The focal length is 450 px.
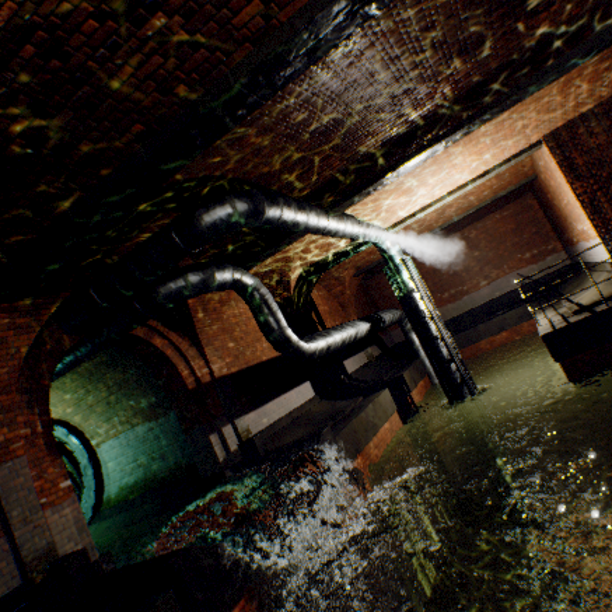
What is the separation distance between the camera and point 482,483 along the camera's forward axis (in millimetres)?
15582

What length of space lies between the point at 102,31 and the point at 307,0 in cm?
168

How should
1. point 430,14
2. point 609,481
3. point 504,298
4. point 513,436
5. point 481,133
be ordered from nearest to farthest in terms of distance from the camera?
point 430,14, point 481,133, point 609,481, point 513,436, point 504,298

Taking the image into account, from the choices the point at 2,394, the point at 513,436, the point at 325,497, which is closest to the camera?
the point at 2,394

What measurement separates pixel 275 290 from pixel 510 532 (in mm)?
9863

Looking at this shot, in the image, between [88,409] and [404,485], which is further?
[88,409]

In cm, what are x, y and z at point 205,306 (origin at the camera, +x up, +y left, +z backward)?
(2, 237, -1083)

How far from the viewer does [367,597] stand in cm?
845

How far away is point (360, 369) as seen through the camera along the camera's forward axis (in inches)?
724

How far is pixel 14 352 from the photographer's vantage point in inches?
274

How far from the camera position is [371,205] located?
11.9 m

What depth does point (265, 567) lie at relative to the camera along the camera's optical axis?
21.8 feet

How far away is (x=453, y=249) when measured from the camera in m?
22.3

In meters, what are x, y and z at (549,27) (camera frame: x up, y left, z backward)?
(4.20, -3.68, -6.44)

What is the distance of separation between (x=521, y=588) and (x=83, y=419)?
11887 millimetres

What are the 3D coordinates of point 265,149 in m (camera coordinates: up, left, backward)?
(2.31, 0.58, -6.53)

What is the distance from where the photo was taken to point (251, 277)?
30.5 ft

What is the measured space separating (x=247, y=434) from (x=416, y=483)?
5128 mm

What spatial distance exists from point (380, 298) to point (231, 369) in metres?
13.9

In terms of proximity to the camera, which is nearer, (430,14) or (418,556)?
(430,14)

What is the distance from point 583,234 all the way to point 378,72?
10.4 meters

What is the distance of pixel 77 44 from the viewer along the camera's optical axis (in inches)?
139

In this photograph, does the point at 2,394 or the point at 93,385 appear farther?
the point at 93,385
